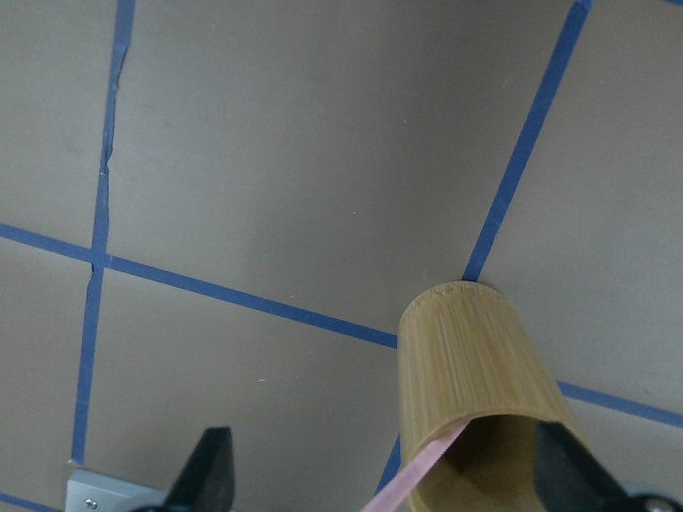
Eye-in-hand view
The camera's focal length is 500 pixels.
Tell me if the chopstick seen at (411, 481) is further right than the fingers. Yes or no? Yes.
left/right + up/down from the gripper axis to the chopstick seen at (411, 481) 1.2 cm to the right, 2.3 cm down.
